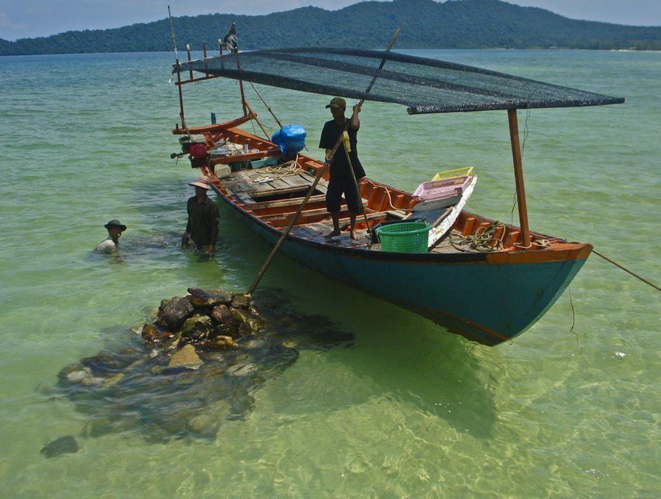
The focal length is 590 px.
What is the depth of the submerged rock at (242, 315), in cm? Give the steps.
Opposite edges: (230, 311), (251, 318)
Physical size ≈ 23.9 cm
Size in pixels = √((251 - 230)² + (318 - 311)²) = 22 px
Distance = focal length · physical size / size in pixels = 590 · 23.9 / 22 = 641.0 cm
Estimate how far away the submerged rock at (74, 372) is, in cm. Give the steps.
Opposite edges: (57, 375), (91, 373)
Physical size ≈ 34.8 cm
Size in pixels = √((91 - 57)² + (375 - 373)²) = 34 px
Distance = focal length · physical size / size in pixels = 590 · 34.8 / 34 = 603.9 cm
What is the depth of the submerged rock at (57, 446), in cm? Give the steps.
Opposite edges: (40, 451), (77, 443)
Physical size ≈ 33.1 cm
Size in pixels = √((77 - 40)² + (451 - 443)²) = 38 px
Distance = focal length · physical size / size in pixels = 590 · 33.1 / 38 = 513.9 cm
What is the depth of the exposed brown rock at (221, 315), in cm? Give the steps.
Opposite edges: (211, 314), (231, 314)
Physical size ≈ 21.9 cm
Size in pixels = 231 - 211 = 20 px
Distance = focal length · physical size / size in pixels = 590 · 21.9 / 20 = 646.0 cm
